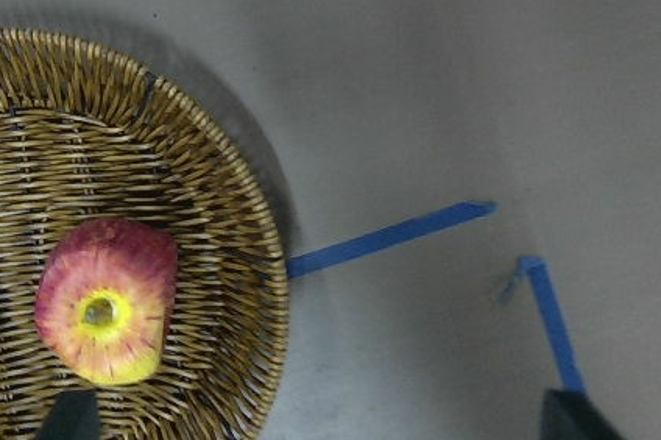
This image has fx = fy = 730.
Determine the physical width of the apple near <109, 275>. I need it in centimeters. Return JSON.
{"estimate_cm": 6}

